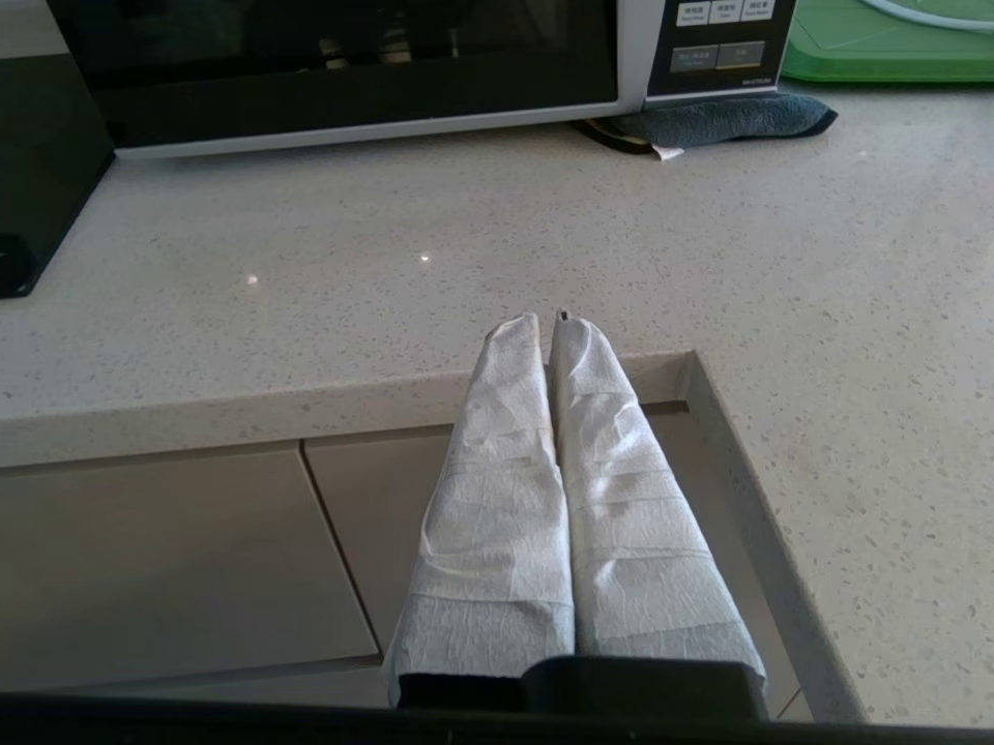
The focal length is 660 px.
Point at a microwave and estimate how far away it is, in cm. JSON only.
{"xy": [221, 76], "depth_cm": 44.6}
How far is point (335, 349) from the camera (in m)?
0.363
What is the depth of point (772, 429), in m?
0.305
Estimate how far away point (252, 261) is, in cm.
42.5
